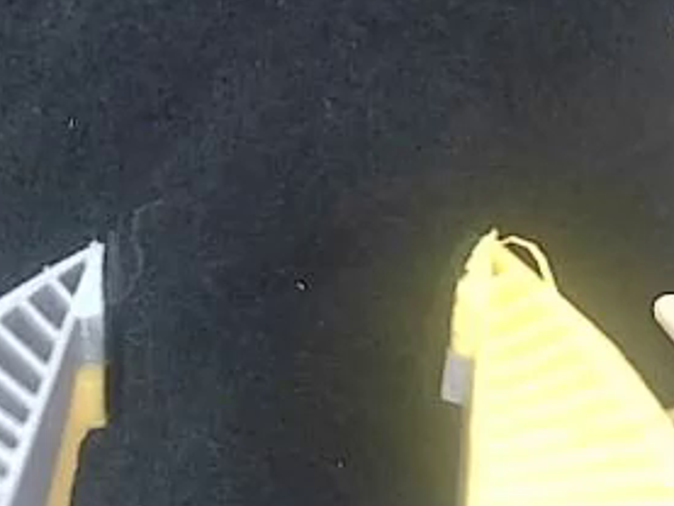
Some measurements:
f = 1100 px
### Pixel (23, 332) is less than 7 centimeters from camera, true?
no

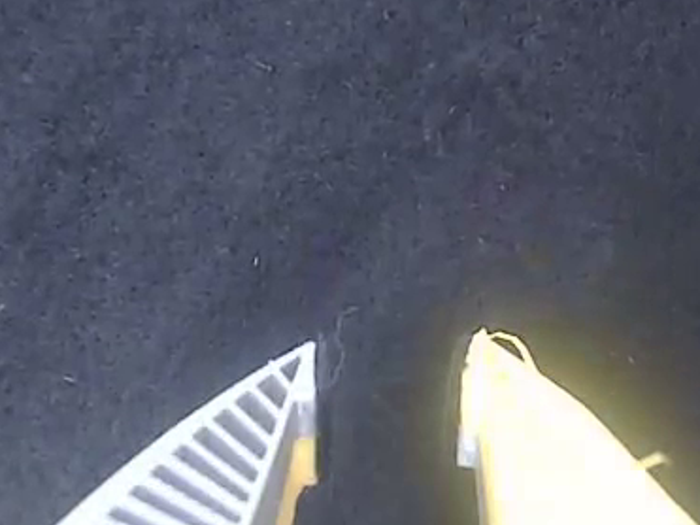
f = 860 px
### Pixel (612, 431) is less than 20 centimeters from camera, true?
yes

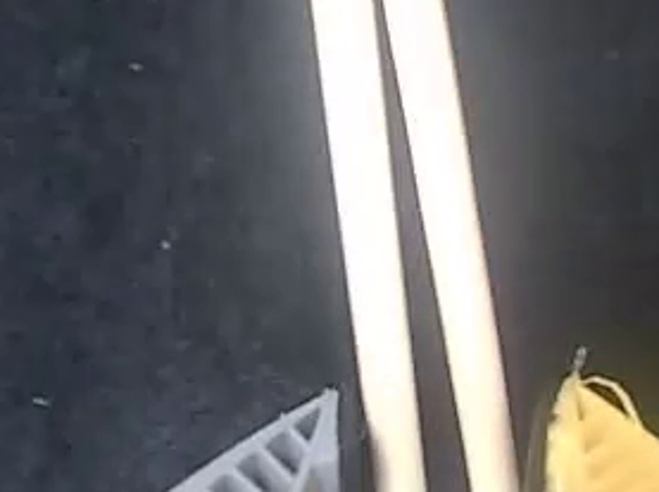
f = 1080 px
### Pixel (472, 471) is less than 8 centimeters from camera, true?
no

